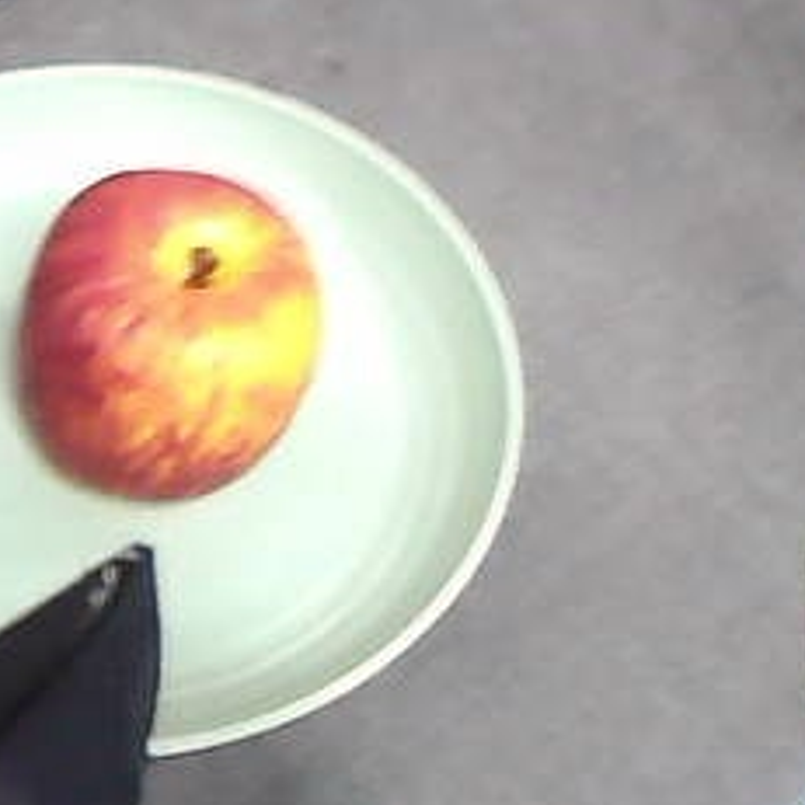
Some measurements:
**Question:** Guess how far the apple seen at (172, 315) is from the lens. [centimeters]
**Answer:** approximately 35.6 cm

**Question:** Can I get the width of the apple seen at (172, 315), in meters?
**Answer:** approximately 0.068 m

